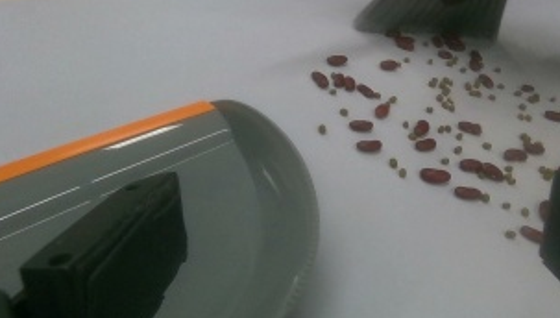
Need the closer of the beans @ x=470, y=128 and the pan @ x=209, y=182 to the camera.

pan

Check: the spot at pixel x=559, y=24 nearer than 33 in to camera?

yes

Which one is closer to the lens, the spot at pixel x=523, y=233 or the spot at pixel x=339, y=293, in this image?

spot at pixel x=339, y=293

